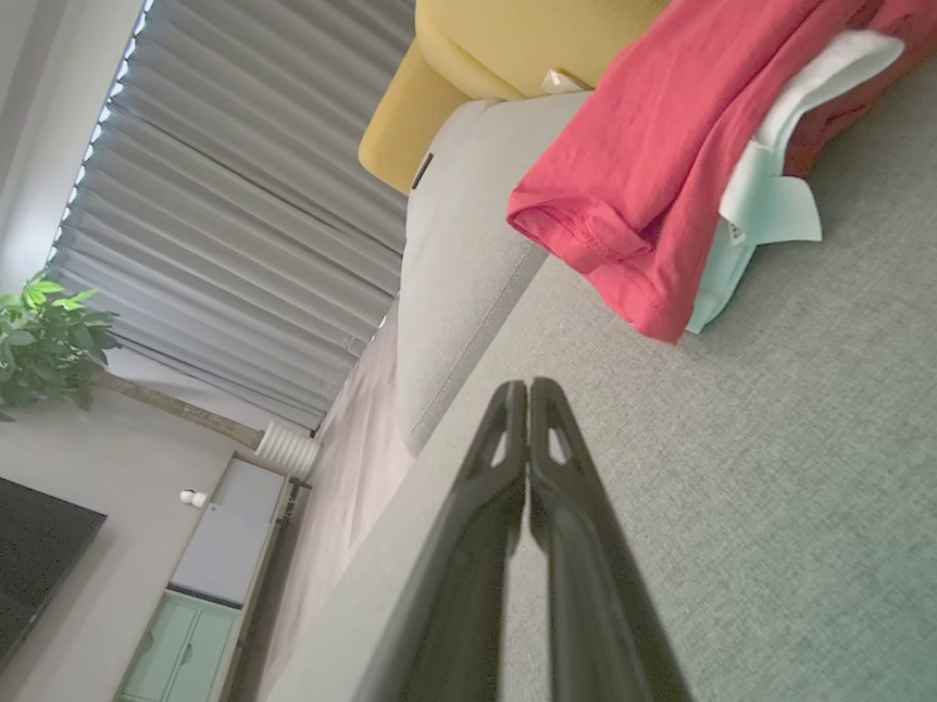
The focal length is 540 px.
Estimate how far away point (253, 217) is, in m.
3.576
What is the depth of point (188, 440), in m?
3.411
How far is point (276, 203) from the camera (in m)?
3.565
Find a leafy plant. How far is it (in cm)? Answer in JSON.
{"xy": [40, 339], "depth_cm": 287.2}
